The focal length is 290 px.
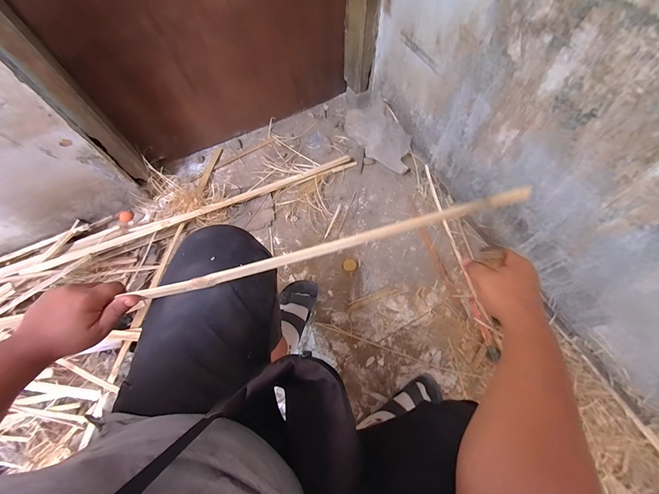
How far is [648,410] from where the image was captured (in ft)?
2.180

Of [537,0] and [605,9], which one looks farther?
[537,0]

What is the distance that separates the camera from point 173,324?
0.400 meters

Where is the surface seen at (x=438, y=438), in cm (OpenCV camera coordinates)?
(14.1, 24.8, 37.1)

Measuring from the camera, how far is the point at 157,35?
2.431 feet

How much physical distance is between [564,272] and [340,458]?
728 mm

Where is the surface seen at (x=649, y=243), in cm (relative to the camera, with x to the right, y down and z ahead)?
(59.6, -0.6, 53.5)

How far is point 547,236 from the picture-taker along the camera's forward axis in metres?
0.725

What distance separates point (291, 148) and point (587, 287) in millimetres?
951

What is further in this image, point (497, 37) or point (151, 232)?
point (151, 232)

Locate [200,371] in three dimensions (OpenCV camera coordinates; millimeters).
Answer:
(-180, 174, 400)

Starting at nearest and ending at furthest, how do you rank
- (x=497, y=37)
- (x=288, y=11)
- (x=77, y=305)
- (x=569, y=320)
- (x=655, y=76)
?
(x=77, y=305) → (x=655, y=76) → (x=497, y=37) → (x=569, y=320) → (x=288, y=11)

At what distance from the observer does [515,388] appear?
0.297 metres

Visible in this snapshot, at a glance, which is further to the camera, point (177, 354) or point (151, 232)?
point (151, 232)

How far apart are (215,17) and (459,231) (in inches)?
36.47

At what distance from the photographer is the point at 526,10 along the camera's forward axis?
0.543 m

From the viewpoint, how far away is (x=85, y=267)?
33.07 inches

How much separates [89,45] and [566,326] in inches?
54.42

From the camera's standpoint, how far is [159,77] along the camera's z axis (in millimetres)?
814

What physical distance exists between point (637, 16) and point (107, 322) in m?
0.874

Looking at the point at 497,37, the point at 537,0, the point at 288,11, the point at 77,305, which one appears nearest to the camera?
the point at 77,305

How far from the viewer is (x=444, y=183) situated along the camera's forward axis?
987 millimetres

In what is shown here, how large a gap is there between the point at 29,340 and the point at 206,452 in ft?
0.849
